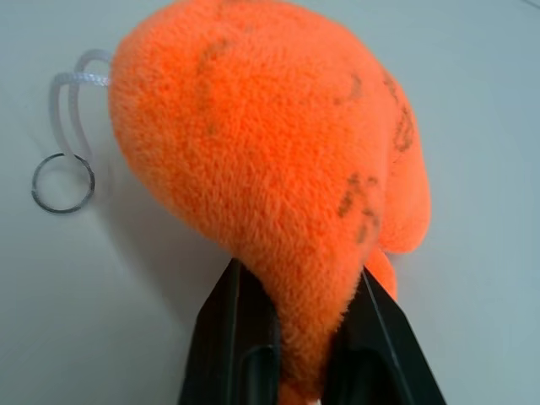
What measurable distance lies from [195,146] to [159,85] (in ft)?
0.04

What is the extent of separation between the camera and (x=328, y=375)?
0.198 feet

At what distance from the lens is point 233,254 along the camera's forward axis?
0.213 feet

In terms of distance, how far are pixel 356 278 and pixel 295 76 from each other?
0.04 m

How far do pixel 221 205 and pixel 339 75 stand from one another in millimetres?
35

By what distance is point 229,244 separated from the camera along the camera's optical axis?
0.208ft

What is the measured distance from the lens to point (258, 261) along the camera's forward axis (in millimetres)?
61

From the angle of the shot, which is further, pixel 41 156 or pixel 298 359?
pixel 41 156

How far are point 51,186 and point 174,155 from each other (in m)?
0.08

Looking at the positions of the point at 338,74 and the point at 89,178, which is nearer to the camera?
the point at 338,74

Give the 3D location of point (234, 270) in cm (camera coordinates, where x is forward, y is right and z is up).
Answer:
(6.7, -0.6, -1.4)

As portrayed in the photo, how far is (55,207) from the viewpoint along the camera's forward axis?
0.12m

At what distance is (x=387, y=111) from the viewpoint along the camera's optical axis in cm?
8.0

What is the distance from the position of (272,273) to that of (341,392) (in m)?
0.02

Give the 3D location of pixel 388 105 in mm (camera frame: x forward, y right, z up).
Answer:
(81, 30, 24)

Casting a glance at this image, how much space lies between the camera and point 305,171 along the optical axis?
0.06 meters

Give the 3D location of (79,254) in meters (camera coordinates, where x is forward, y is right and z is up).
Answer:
(0.110, -0.062, -0.017)

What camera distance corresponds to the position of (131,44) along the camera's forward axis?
66 millimetres

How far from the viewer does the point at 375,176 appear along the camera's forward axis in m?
0.07

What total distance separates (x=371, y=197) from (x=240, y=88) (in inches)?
1.26

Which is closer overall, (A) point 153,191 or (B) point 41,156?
(A) point 153,191
